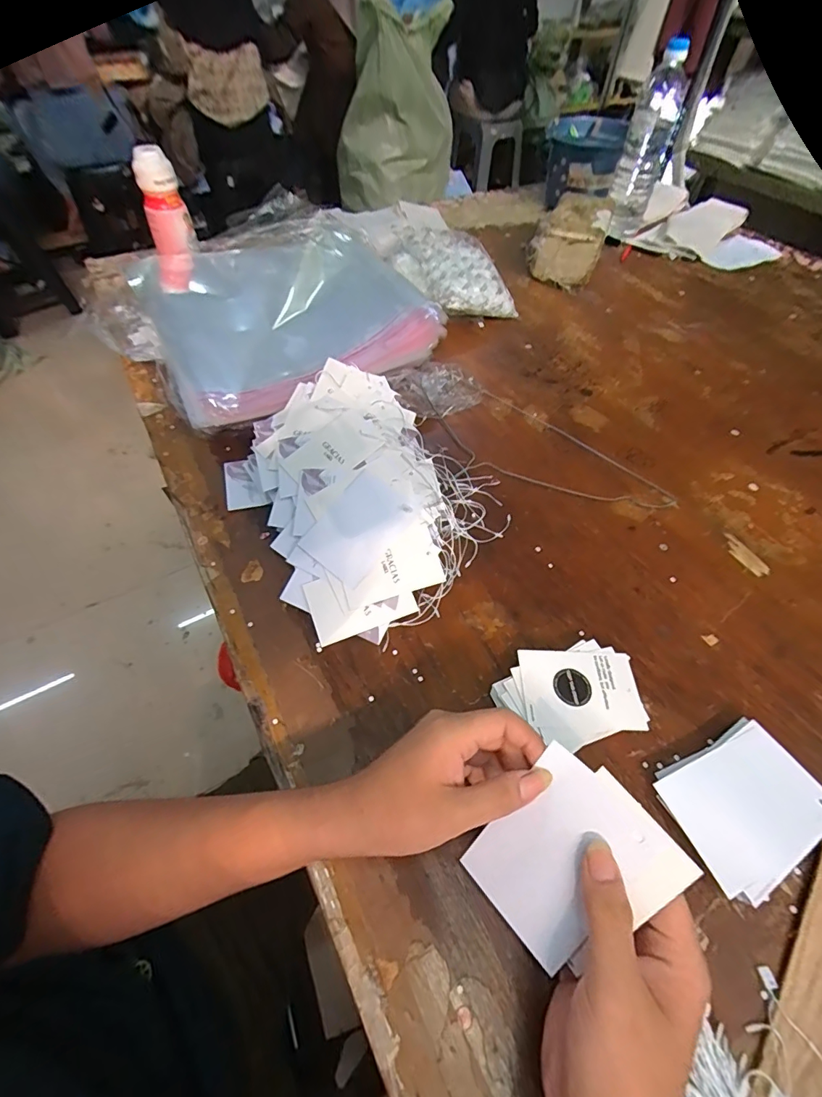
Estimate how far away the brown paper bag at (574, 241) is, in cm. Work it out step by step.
Edge pixels: (582, 193), (555, 286)
Physical size ≈ 17.6 cm
Size in the image = √((582 − 555)² + (286 − 193)²) = 97 px
Focal length ≈ 450 px
Distance from the camera = focal length × physical size / size in the image = 450 × 17.6 / 97 = 81.6 cm
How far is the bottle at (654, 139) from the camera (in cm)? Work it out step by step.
Edge pixels: (684, 36), (614, 239)
Physical size ≈ 38.1 cm
Size in the image = √((684 − 614)² + (239 − 36)²) = 215 px
Distance from the camera = focal length × physical size / size in the image = 450 × 38.1 / 215 = 79.7 cm
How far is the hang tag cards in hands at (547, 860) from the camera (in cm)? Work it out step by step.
Edge pixels: (546, 747), (680, 895)
Physical size ≈ 11.2 cm
Size in the image = √((680 − 546)² + (895 − 747)²) = 200 px
Distance from the camera = focal length × physical size / size in the image = 450 × 11.2 / 200 = 25.2 cm
